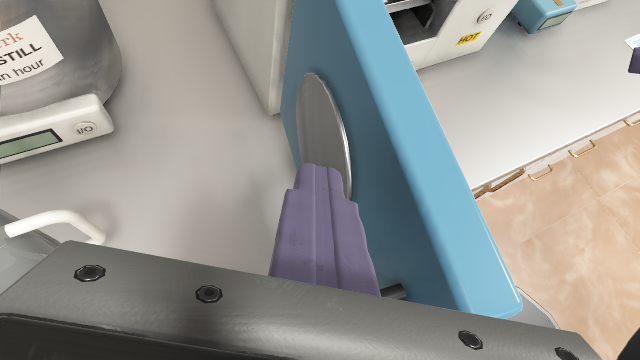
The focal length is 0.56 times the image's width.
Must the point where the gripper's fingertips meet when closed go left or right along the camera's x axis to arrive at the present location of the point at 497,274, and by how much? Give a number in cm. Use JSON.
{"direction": "right", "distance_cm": 7.6}

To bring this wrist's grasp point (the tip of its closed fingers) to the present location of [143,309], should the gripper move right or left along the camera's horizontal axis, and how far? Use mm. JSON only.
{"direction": "left", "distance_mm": 26}

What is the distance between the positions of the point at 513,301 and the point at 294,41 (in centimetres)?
24.2

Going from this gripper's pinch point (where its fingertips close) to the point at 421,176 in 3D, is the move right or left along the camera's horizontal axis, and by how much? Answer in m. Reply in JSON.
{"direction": "right", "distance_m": 0.048}

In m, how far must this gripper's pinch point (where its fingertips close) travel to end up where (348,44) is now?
0.080

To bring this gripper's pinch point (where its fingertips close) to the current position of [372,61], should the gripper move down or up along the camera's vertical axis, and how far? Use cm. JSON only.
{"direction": "up", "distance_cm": 6.4}

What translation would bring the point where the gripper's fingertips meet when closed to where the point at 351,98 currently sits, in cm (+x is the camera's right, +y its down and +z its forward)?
(2.0, -5.0, 2.2)

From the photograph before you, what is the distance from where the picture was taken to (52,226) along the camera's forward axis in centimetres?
37.2

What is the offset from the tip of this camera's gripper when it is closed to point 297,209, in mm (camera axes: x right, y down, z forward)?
(-6, 7, -57)

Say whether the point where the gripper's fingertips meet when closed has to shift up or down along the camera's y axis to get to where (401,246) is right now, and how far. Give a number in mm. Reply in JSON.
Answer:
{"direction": "down", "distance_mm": 30}

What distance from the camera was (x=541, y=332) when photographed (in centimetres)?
7.8

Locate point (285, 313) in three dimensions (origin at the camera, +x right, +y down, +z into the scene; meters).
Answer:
(-0.006, 0.024, 0.066)

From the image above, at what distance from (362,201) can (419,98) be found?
7.2 cm

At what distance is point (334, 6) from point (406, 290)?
16.0 centimetres

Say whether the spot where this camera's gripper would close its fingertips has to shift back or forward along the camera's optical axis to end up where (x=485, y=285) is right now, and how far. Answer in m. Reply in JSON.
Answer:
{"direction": "back", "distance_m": 0.038}

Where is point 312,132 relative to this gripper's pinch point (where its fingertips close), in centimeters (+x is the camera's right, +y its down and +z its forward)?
(-0.3, -4.1, 9.8)

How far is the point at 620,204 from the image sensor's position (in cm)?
163.1

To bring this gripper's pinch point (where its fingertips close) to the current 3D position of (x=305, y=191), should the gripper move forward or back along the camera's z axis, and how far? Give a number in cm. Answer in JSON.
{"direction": "back", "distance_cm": 4.1}

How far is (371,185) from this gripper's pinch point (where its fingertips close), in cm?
3.7

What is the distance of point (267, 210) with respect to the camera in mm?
418
